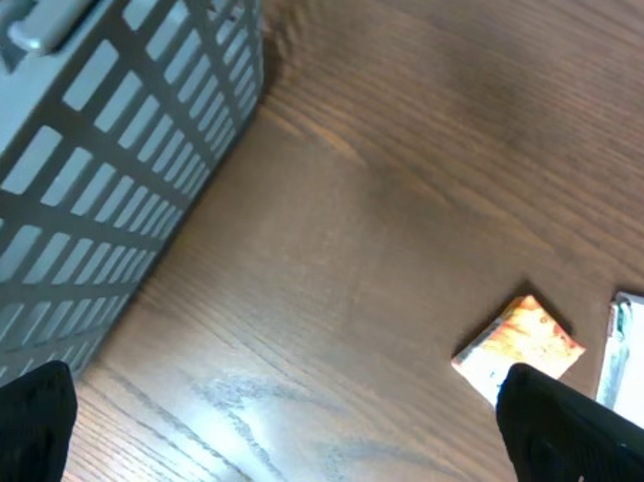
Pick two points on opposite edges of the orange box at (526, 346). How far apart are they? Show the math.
True span ≈ 7.4 cm
Edges: (479, 393), (554, 320)
Apparent span = √((554 − 479)² + (393 − 320)²) = 105 px
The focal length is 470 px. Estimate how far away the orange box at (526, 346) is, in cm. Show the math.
Distance = focal length × true span / apparent span = 470 × 7.4 / 105 = 33.1 cm
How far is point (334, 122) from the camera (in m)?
0.399
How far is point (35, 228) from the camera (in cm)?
18.5
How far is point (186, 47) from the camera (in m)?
0.215
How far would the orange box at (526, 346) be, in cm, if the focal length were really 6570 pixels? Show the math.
Distance = focal length × true span / apparent span = 6570 × 7.4 / 105 = 463.0 cm
